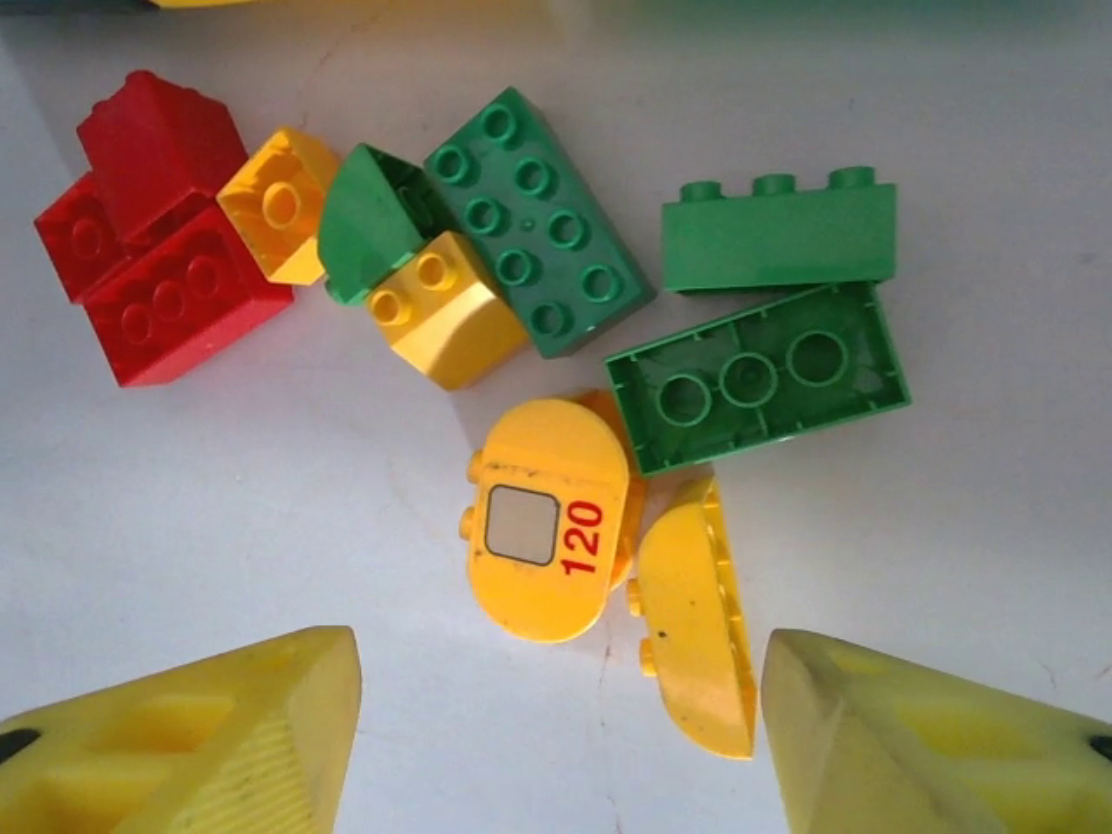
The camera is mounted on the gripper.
Of the two ends of the x-interval covering the green brick located at [805, 364] and the yellow brick located at [271, 200], which, right or left, is set by the yellow brick located at [271, 200]?

Left

With x increasing to the right across the image, is the x-coordinate of the yellow brick located at [271, 200] less than that of the green brick located at [805, 364]?

Yes

